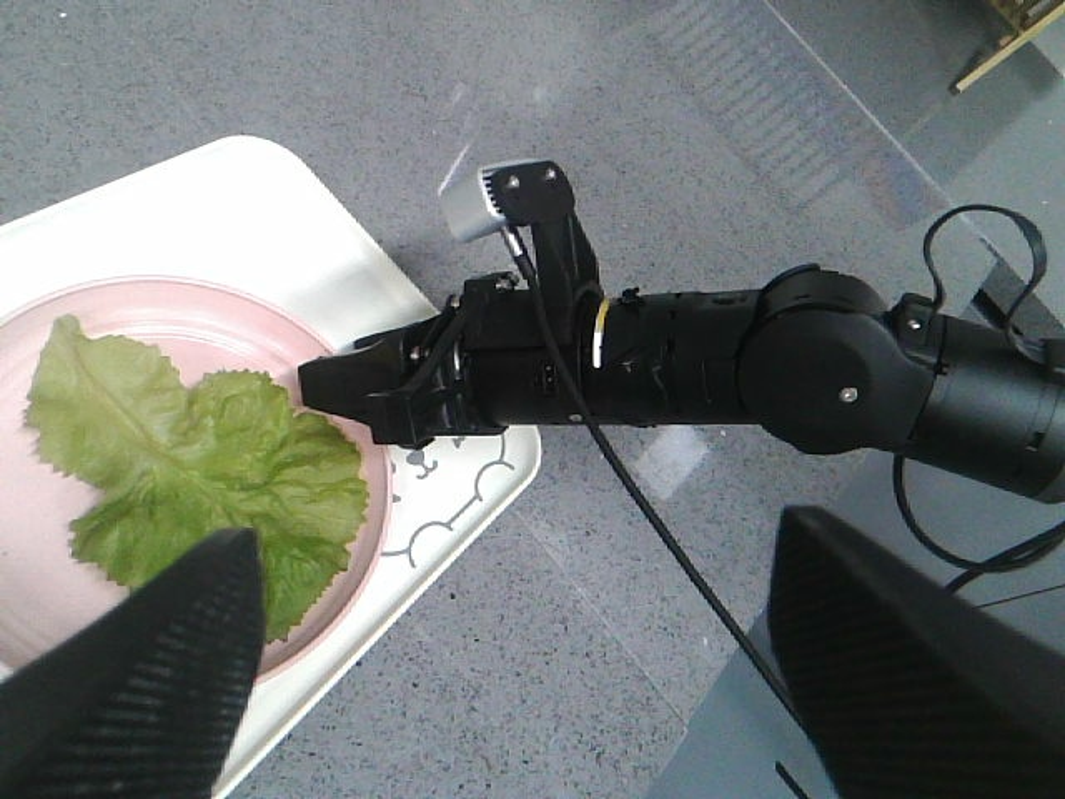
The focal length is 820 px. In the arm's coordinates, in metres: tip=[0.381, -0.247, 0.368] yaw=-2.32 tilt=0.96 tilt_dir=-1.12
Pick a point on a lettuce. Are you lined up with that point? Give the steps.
Lettuce: at (183, 461)
Going straight down, the gripper lands at: (186, 723)
Gap right in the picture ≈ -0.022 m
Gap up in the picture ≈ 0.105 m
Picture right, in the arm's axes = (cos(yaw), sin(yaw)) = (cos(-2.32), sin(-2.32)) = (-0.681, -0.732)
Picture up, in the arm's axes = (-sin(yaw), cos(yaw)) = (0.732, -0.681)
Move = gap right × picture right + gap up × picture up = -0.022 × (-0.681, -0.732) + 0.105 × (0.732, -0.681) = (0.092, -0.055) m
New position = tip + move = (0.381, -0.247) + (0.092, -0.055) = (0.473, -0.302) m
Distance to move = √(0.092² + (-0.055)²) = 0.107 m
Lined up (within 0.02 m)? 0.107 ≥ 0.02, so no
